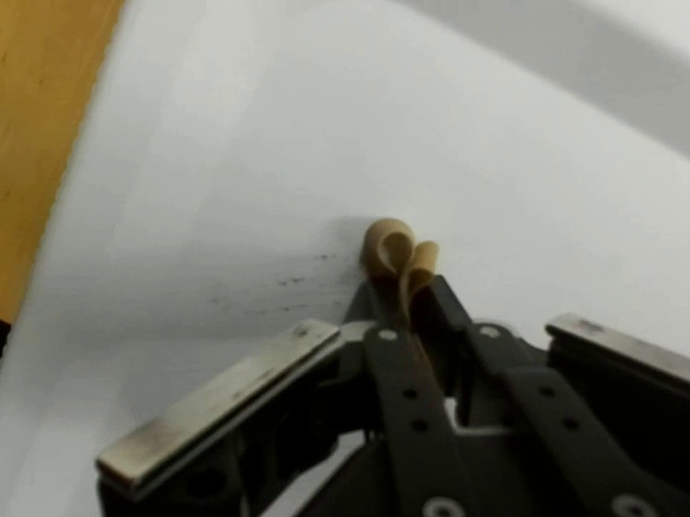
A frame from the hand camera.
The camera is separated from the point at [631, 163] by 6.1 inches.
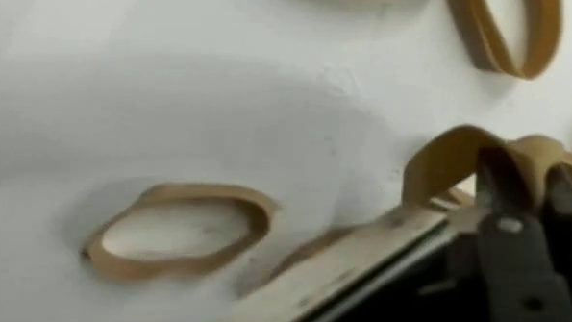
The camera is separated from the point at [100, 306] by 9.0 inches.
